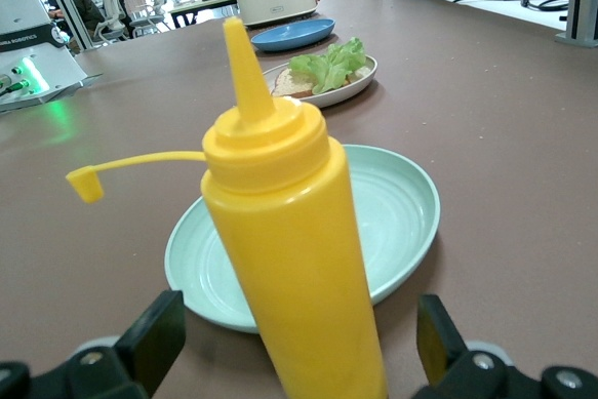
lateral correction for the bottle at 277,182: left by 4mm
the plate at 395,194 separation from fingertips: 167mm
the lettuce offset left or right of the fingertips: right by 9mm
remaining gripper advance to the lettuce: 416mm
